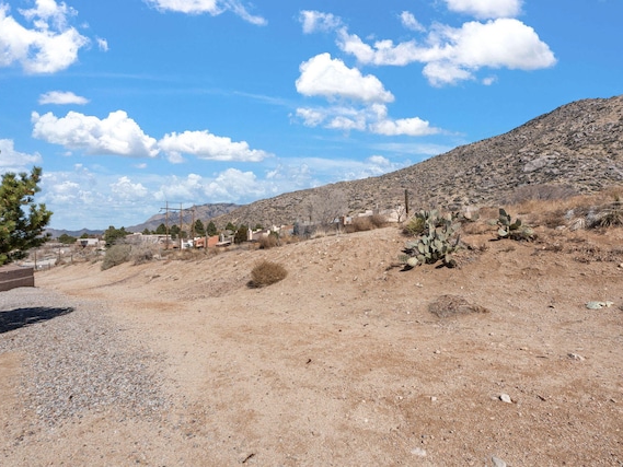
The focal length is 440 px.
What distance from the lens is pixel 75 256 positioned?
182 ft

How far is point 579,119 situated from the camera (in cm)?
5255

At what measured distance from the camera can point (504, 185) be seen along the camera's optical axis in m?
42.7

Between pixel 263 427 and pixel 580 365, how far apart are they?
165 inches

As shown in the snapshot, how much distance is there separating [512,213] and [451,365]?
462 inches

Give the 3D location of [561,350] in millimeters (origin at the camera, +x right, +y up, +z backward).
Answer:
(3679, -1727, -6493)

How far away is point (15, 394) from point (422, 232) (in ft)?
42.0

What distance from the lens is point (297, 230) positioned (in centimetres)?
2998

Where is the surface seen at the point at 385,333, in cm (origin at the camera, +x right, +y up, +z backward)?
(145, -193, -859)

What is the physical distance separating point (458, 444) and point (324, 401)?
1.69m

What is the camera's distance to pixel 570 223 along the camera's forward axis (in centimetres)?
1277

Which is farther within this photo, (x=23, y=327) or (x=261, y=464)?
(x=23, y=327)

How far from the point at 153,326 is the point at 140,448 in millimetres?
6831

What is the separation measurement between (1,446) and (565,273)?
10.7m

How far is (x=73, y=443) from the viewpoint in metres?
4.52

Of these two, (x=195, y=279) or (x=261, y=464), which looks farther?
(x=195, y=279)

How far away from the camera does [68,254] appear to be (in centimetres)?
6296

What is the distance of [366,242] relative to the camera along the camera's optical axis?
16.7 meters

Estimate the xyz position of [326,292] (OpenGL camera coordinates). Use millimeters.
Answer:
(465, -1783, -13355)

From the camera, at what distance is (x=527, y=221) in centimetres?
1440

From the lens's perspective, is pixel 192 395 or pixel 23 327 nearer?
pixel 192 395

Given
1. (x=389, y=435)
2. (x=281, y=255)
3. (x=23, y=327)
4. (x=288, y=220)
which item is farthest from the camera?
(x=288, y=220)

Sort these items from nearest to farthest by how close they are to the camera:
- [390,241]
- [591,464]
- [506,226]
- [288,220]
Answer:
[591,464] → [506,226] → [390,241] → [288,220]
